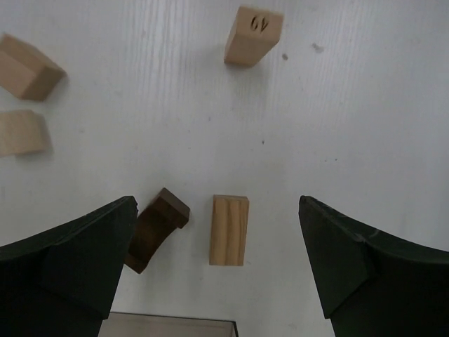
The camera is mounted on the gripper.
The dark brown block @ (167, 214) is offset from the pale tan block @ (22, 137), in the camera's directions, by 4.0 inches to the right, 2.2 inches down and 0.5 inches forward.
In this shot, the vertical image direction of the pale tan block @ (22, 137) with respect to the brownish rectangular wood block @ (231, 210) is up.
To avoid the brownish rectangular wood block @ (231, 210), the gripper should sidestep left.
